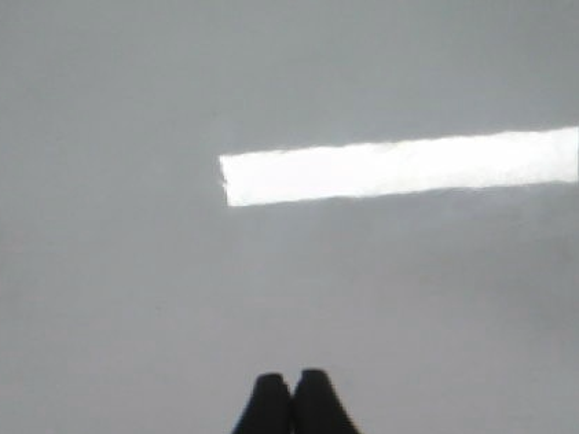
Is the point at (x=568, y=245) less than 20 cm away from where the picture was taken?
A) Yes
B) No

B

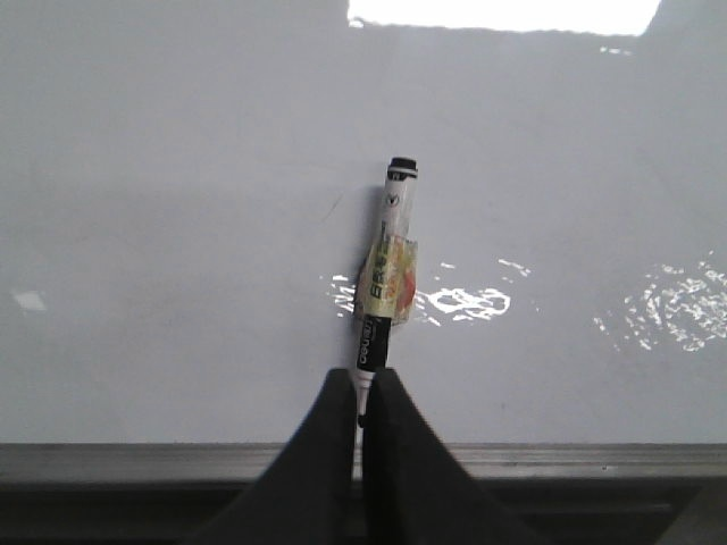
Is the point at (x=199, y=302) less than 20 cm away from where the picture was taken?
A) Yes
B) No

B

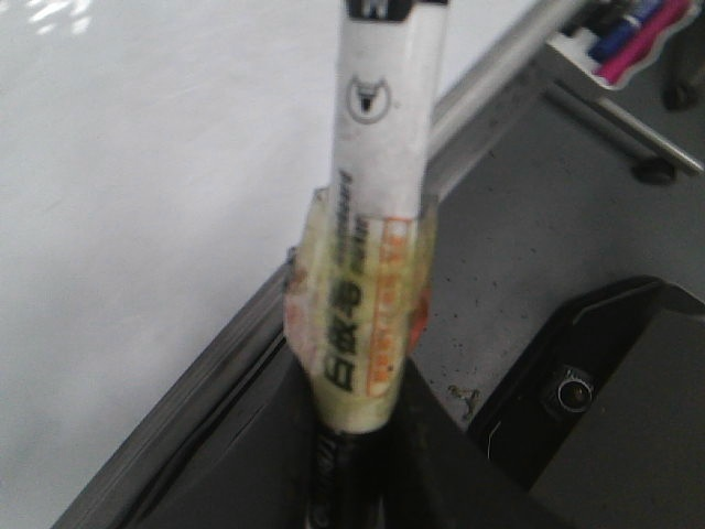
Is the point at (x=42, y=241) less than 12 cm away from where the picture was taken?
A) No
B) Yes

A

